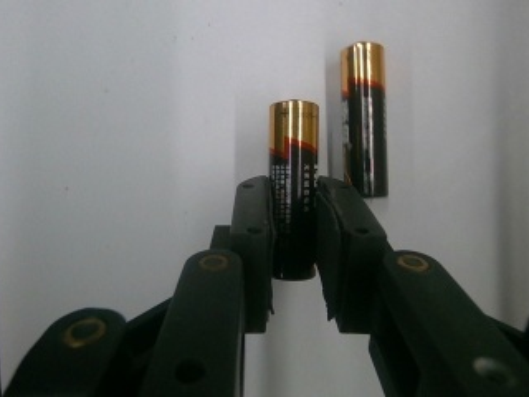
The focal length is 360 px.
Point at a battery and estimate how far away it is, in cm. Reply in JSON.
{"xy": [291, 113], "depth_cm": 9.7}
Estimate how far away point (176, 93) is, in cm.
12.7
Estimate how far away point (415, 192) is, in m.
0.127
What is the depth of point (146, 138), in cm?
12.8
